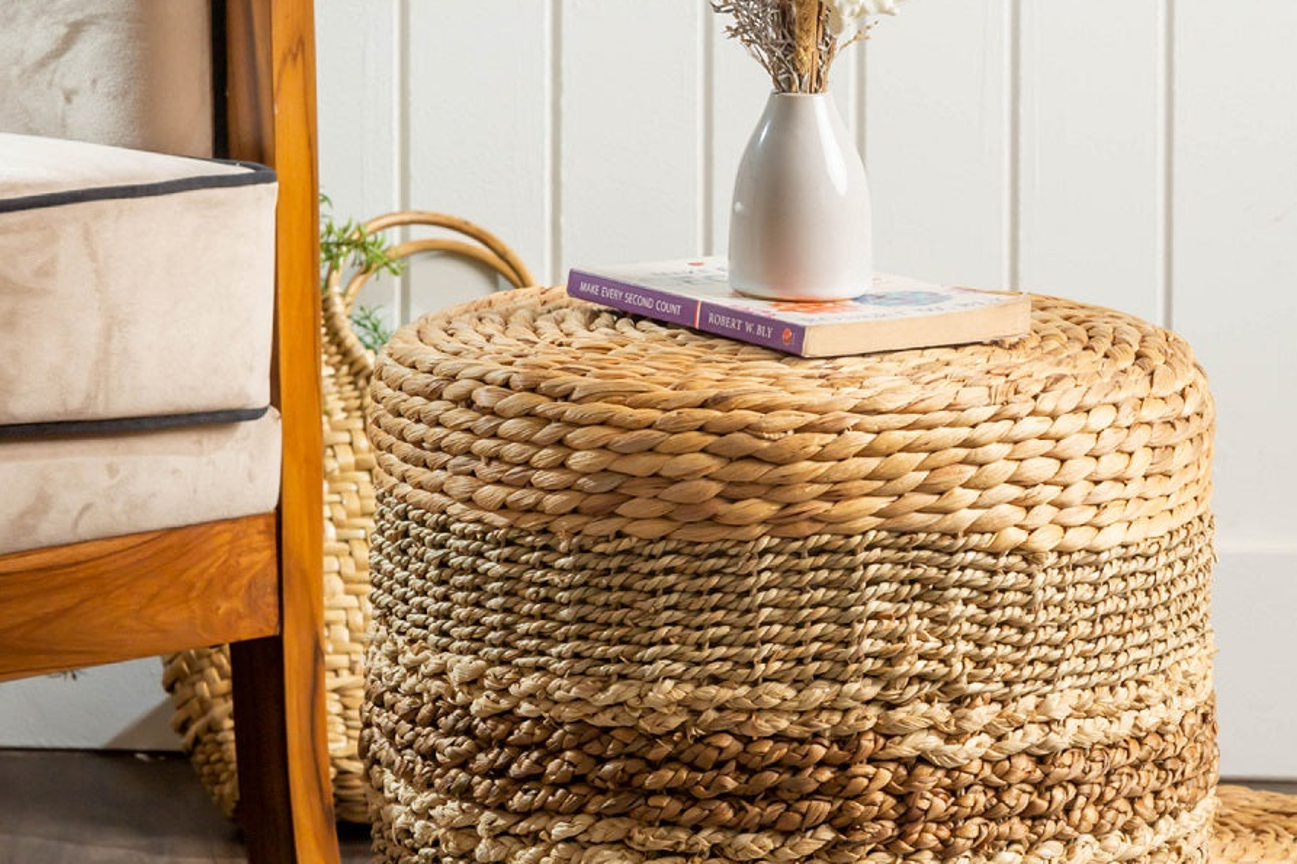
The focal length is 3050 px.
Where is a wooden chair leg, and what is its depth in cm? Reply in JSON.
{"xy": [288, 799], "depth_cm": 175.2}
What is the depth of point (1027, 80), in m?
2.16
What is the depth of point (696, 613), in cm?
134.7
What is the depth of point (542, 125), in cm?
219.1
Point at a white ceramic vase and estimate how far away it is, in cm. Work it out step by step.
Pixel: (801, 206)
Opposite edges: (801, 95), (802, 299)
Apparent span = sqrt((802 - 801)^2 + (299 - 95)^2) = 204 px
Real span: about 10.0 cm
Distance from the camera = focal length * real span / apparent span = 3050 * 10.0 / 204 = 149.5 cm
